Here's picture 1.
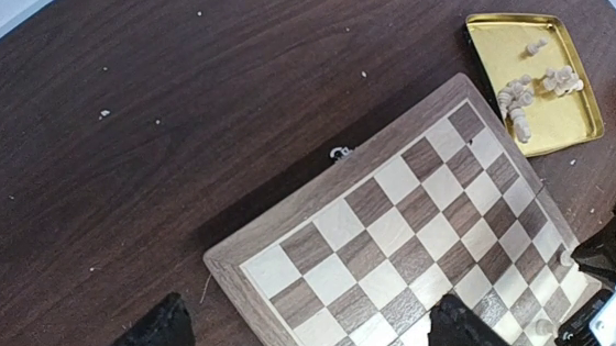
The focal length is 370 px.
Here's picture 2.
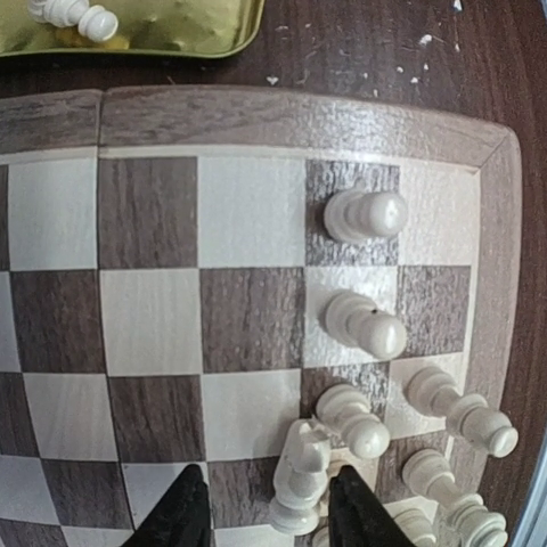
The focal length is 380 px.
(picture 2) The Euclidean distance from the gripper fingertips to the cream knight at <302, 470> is 1.4 cm.
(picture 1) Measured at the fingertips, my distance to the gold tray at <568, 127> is 42.3 cm.
